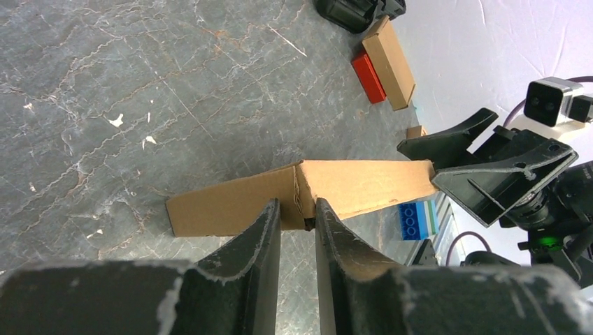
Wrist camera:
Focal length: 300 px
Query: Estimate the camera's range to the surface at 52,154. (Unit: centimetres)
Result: 17.9
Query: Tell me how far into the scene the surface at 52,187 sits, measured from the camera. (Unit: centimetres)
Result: 17.7
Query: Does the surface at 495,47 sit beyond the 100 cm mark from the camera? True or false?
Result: False
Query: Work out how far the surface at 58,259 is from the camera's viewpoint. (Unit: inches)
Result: 6.8
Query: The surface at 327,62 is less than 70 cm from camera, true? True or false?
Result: True
